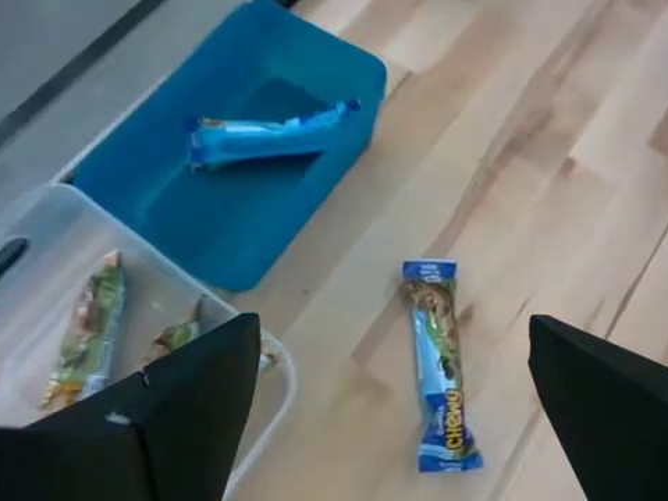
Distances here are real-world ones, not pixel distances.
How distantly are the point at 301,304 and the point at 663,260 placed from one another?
10.13 inches

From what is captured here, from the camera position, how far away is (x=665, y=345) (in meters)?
0.286

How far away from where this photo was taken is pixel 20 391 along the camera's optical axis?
1.003ft

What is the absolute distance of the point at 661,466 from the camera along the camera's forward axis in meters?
0.063

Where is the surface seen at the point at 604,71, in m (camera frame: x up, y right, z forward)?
(0.149, 0.226, 0.365)

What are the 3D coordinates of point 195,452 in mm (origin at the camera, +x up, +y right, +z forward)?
(-33, -22, 73)

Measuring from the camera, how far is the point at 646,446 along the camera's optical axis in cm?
6.6

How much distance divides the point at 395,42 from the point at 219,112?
6.43 inches

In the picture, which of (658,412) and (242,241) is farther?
(242,241)

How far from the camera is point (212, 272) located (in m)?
0.323

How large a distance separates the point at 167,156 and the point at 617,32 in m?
0.390

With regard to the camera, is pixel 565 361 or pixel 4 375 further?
pixel 4 375

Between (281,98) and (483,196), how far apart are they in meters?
0.182

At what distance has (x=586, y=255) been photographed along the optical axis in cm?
31.2

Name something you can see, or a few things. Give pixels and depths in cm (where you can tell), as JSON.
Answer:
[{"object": "teal bin", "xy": [252, 166], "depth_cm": 35.6}, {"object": "clear tub", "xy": [17, 320]}]

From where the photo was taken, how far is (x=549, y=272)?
310mm

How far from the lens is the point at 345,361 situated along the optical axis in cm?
29.9
